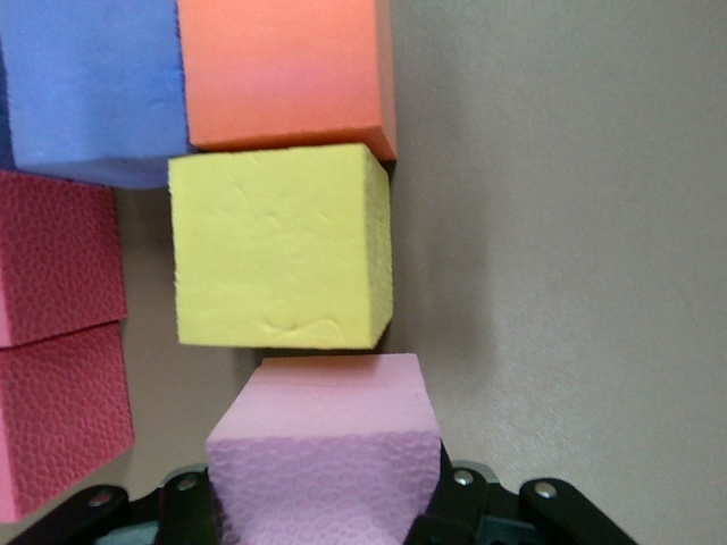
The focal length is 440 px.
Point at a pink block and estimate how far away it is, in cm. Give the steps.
Position in the image: (324, 451)
Edges: (207, 449), (439, 449)
Apparent size = 439 - 207 = 232 px
Real size ≈ 6.0 cm
Distance = focal length × real size / apparent size = 440 × 6.0 / 232 = 11.4 cm
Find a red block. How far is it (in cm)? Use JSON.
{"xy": [61, 283], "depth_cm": 17.2}
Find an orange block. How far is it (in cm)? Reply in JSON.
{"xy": [284, 73], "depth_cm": 12.5}
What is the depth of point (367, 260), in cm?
12.4
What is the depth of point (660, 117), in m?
0.164
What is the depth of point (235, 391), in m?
0.198
